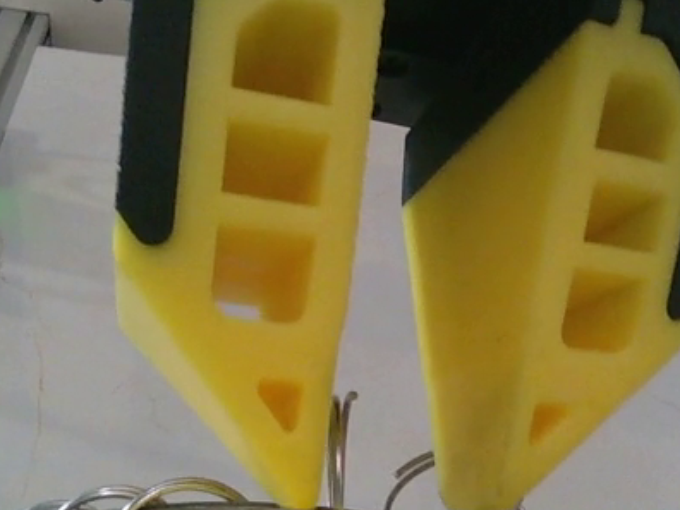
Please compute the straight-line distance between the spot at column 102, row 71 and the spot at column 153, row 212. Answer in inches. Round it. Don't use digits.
Twenty-two inches
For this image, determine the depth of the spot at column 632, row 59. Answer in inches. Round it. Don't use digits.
Three inches
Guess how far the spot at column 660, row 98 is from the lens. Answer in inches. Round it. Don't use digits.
Three inches
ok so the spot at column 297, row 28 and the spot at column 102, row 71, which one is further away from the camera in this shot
The spot at column 102, row 71
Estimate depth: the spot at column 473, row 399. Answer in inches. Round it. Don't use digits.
Four inches
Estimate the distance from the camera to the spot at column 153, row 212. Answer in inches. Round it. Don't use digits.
Three inches
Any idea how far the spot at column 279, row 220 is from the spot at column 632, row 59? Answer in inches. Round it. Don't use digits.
Two inches
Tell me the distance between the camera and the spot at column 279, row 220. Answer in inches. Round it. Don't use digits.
Three inches
